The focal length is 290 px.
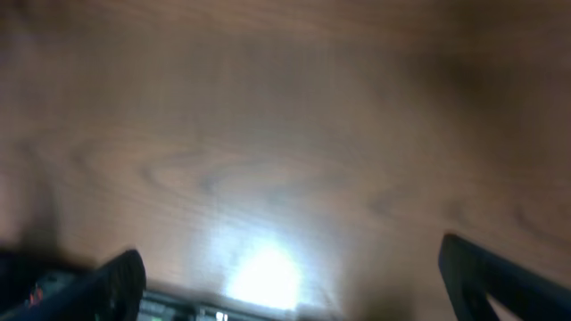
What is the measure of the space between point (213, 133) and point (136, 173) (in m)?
0.133

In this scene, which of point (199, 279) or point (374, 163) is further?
point (199, 279)

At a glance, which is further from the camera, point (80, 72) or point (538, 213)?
point (80, 72)

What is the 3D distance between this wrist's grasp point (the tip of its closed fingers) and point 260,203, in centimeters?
30.8

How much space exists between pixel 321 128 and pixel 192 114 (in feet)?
0.605

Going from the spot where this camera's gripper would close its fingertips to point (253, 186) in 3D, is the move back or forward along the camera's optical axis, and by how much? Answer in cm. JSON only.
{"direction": "forward", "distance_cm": 30.6}

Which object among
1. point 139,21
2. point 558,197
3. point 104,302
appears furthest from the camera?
point 139,21

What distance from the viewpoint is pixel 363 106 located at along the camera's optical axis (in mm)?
381

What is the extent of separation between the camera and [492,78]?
360mm

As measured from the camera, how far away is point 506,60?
35.8 cm

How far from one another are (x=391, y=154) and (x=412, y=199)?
6.4 centimetres

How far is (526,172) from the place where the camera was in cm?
35.4

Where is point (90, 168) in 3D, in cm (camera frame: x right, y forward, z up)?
(-29.1, 43.4, -1.3)

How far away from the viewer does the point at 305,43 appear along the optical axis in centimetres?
39.2

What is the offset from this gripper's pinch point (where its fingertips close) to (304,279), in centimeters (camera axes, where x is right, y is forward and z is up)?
(3.0, 29.6, -12.8)

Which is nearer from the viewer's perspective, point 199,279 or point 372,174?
point 372,174

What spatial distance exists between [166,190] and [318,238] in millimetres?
228

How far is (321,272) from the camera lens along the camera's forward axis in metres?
0.388

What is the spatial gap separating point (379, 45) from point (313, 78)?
9.6cm

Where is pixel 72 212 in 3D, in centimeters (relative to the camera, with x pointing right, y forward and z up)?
(-32.1, 43.8, -8.2)

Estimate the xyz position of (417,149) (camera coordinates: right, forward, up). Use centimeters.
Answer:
(17.4, 37.2, 1.3)

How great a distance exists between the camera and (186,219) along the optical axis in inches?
16.31

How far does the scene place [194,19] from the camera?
0.414 metres

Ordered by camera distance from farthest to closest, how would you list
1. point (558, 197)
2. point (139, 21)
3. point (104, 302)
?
1. point (139, 21)
2. point (558, 197)
3. point (104, 302)

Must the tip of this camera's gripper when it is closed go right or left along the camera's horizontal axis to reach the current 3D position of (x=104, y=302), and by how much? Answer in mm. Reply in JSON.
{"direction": "left", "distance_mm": 47}

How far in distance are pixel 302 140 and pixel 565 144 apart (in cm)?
32.0

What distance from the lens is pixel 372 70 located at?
1.247 feet
